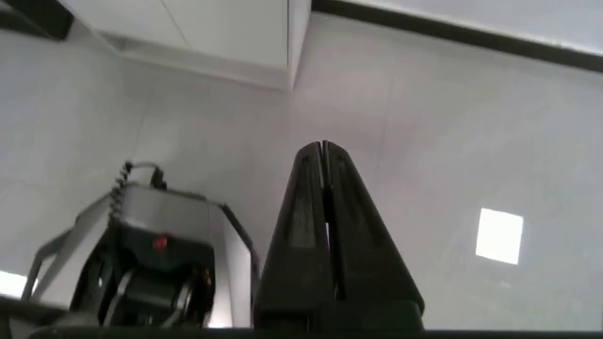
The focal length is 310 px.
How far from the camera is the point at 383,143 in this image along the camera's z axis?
1.048 meters

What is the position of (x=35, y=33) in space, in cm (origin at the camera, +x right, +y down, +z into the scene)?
(-89.6, -46.3, 104.0)

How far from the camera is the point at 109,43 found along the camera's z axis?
1001mm

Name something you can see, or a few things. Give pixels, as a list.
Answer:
- floor (453, 122)

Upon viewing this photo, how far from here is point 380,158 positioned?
3.427 feet

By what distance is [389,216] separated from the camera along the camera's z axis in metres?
1.026

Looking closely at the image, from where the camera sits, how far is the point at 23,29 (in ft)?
3.397

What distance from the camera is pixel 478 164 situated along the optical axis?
104.6 centimetres

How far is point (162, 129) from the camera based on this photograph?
1.038 m

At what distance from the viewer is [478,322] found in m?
1.017
